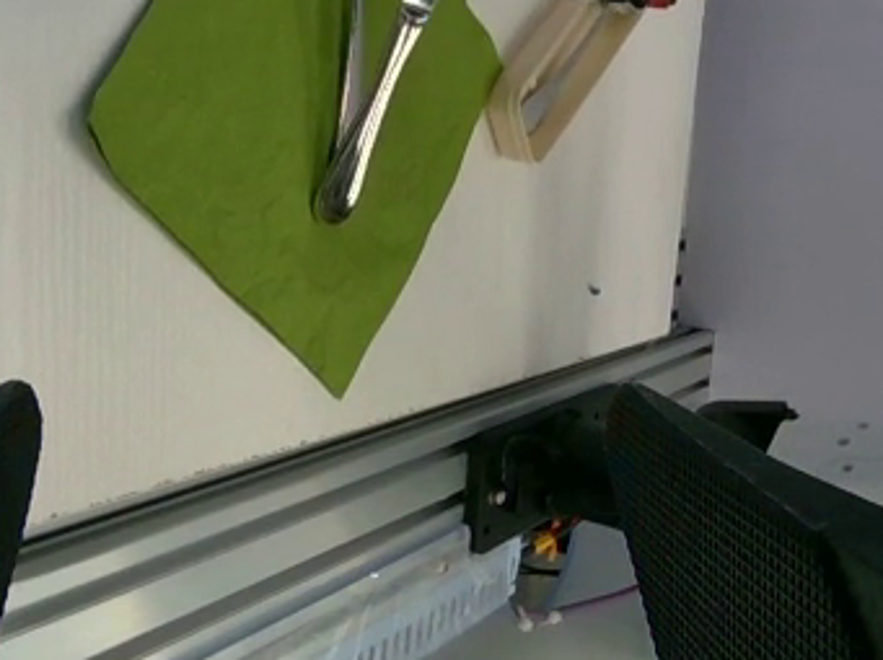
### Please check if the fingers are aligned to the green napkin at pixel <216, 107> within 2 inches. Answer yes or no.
no

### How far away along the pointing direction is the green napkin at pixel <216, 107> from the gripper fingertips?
20.8 centimeters

